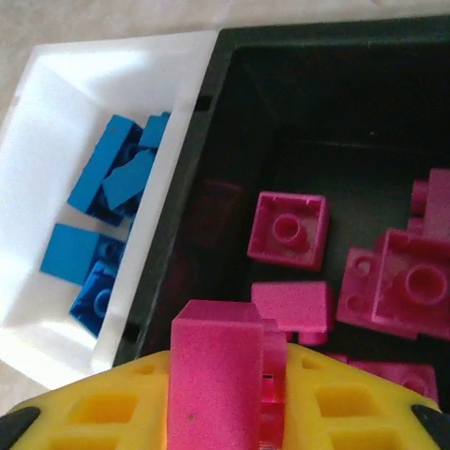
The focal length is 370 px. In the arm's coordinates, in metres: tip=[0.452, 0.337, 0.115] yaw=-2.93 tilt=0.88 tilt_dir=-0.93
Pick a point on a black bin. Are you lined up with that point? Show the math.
Black bin: at (200, 216)
Where the gripper would land if lowered straight down: (308, 360)
Error right in the image ~ -0.022 m
Error up in the image ~ 0.054 m
Image right, in the arm's axes = (cos(yaw), sin(yaw)) = (cos(-2.93), sin(-2.93)) = (-0.978, -0.210)
Image up, in the arm's axes = (-sin(yaw), cos(yaw)) = (0.210, -0.978)
Move = error right * image right + error up * image up = -0.022 * (-0.978, -0.210) + 0.054 * (0.210, -0.978) = (0.033, -0.048) m
Target = tip + move = (0.452, 0.337) + (0.033, -0.048) = (0.485, 0.289) m
Distance to move = sqrt(0.033**2 + (-0.048)**2) = 0.058 m
Lined up (within 0.02 m)? 0.058 >= 0.02, so no
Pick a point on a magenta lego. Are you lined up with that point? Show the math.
Magenta lego: at (216, 370)
Where the gripper would land if lowered straight down: (308, 360)
Error right in the image ~ 0.011 m (measured in the arm's xy plane; from this camera angle, the point appears left of the landing spot)
Error up in the image ~ 0.000 m
Image right, in the arm's axes = (cos(yaw), sin(yaw)) = (cos(-2.93), sin(-2.93)) = (-0.978, -0.210)
Image up, in the arm's axes = (-sin(yaw), cos(yaw)) = (0.210, -0.978)
Move = error right * image right + error up * image up = 0.011 * (-0.978, -0.210) + 0.000 * (0.210, -0.978) = (-0.011, -0.002) m
Target = tip + move = (0.452, 0.337) + (-0.011, -0.002) = (0.441, 0.335) m
Distance to move = sqrt((-0.011)**2 + (-0.002)**2) = 0.011 m
Lined up (within 0.02 m)? 0.011 < 0.02, so yes
